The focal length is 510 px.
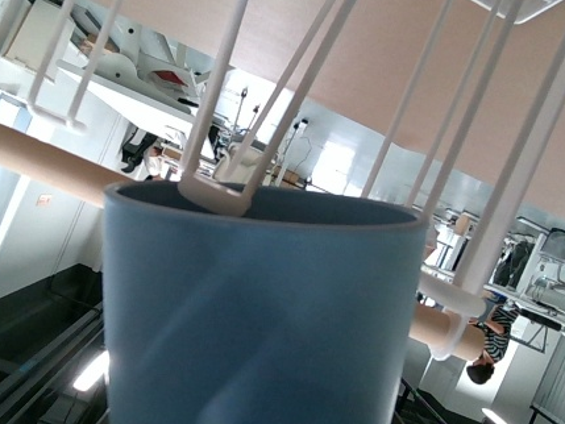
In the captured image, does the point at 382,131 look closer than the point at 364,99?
No

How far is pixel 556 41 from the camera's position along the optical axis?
281 mm

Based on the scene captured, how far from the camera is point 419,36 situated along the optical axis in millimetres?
351

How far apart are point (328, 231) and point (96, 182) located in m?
0.10

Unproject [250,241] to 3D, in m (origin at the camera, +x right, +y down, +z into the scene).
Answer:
(-0.006, 0.006, 0.098)

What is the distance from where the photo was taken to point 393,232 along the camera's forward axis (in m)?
0.11

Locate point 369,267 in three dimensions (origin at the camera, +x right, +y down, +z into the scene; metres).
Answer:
(0.018, 0.012, 0.107)

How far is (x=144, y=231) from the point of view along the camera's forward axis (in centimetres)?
10.5

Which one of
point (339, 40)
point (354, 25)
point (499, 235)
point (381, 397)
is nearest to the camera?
point (381, 397)

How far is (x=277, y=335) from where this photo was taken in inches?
4.12

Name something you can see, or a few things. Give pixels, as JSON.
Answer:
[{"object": "wire peg", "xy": [224, 190]}]

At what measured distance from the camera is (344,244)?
10.2cm

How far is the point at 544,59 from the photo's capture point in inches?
12.18

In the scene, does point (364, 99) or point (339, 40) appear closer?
point (339, 40)

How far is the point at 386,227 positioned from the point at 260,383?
0.140ft

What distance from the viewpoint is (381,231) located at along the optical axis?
0.349 feet

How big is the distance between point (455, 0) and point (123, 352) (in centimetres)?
26.4

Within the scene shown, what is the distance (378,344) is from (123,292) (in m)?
0.06
